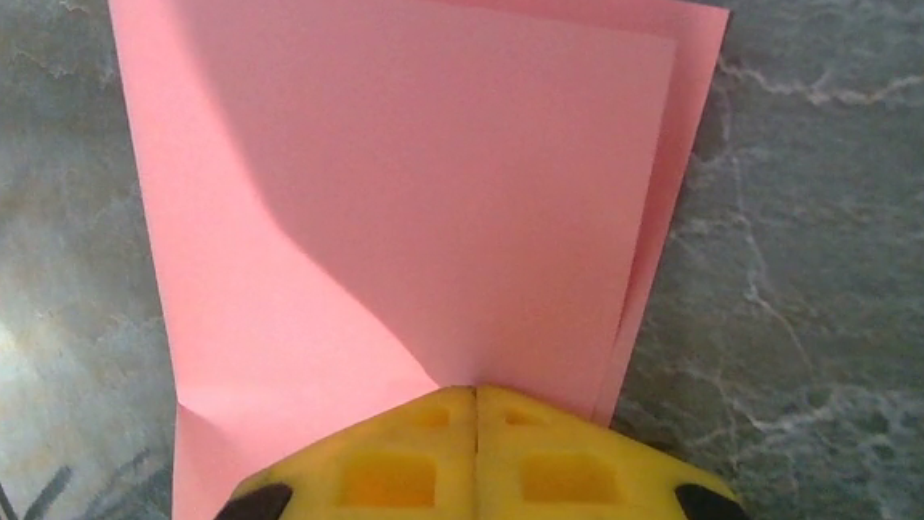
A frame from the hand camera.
how far left-right is the paper @ [414, 158] relative to the hand
A rough figure will do.
Roughly 0.01 m to the left for the paper @ [414, 158].
Determine, in the wrist camera frame, whether the TCP must shift up or down to point straight at the paper @ [414, 158].
Up, toward the paper @ [414, 158].
Approach-axis distance from fingertips to the paper @ [414, 158], please. A rough figure will do.
0.01 m ahead.
